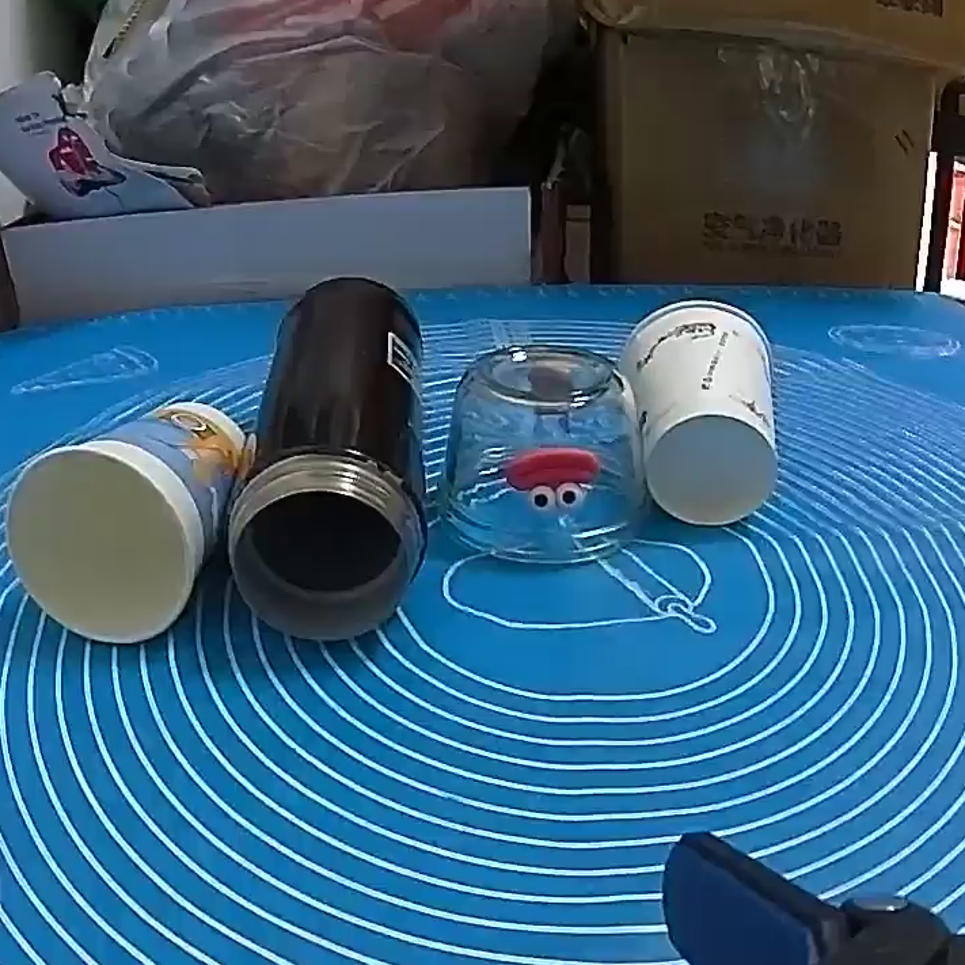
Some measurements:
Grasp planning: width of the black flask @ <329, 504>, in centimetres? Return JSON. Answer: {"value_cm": 5.5}
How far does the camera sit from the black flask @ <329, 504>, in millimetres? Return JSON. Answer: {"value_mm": 313}
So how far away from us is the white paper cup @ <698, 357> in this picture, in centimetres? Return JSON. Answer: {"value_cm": 36.7}
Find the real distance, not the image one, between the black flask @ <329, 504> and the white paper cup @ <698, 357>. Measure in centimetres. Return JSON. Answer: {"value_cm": 16.5}
